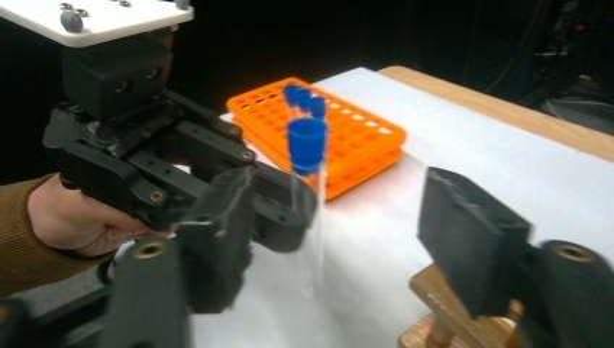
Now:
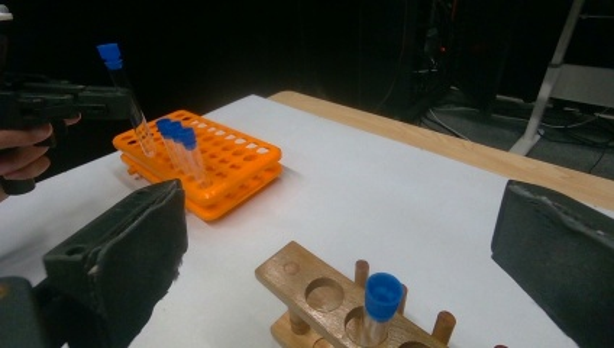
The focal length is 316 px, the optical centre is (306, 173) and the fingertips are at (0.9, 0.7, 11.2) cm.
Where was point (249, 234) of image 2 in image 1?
[365, 221]
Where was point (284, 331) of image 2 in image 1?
[417, 346]
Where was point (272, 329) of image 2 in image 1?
[403, 341]
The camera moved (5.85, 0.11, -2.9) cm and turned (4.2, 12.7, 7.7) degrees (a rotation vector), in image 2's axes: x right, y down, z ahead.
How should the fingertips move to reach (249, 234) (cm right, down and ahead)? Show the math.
Match in image 1: (365, 221)
Lens distortion: small
Corrected for the turn = (365, 221) rotated by (-4.2, -12.7, -7.7) degrees = (302, 240)
Parallax in x = 302 - 249 = 53 px
Pixels from centre = 302 - 306 = -4 px
Depth = (focal length × move right - pixels from centre × move ahead) / parallax = (316 × 5.85 - (-4) × (-2.9)) / 53 = (1848.6 - 11.6) / 53 = 1837 / 53 = 34.7 cm
Right of the camera = (x - centre x) × depth / focal length = (249 - 306) × 34.7 / 316 = -6.3 cm
Down from the camera = (y - centre y) × depth / focal length = (234 - 173) × 34.7 / 316 = 6.7 cm
Offset = (right, down, depth) - fingertips = (-6.3, 6.7, 34.7) - (0.9, 0.7, 11.2) = (-7.2, 6.0, 23.5) cm
Between the fingers? no
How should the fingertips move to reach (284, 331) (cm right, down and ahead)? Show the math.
Match in image 1: (417, 346)
Lens distortion: small
Corrected for the turn = (417, 346) rotated by (-4.2, -12.7, -7.7) degrees = (369, 354)
Parallax in x = 369 - 284 = 85 px
Pixels from centre = 369 - 306 = 63 px
Depth = (focal length × move right - pixels from centre × move ahead) / parallax = (316 × 5.85 - 63 × (-2.9)) / 85 = (1848.6 - (-182.7)) / 85 = 2031.3 / 85 = 23.9 cm
Right of the camera = (x - centre x) × depth / focal length = (284 - 306) × 23.9 / 316 = -1.7 cm
Down from the camera = (y - centre y) × depth / focal length = (331 - 173) × 23.9 / 316 = 11.9 cm
Offset = (right, down, depth) - fingertips = (-1.7, 11.9, 23.9) - (0.9, 0.7, 11.2) = (-2.6, 11.2, 12.7) cm
Between the fingers? no
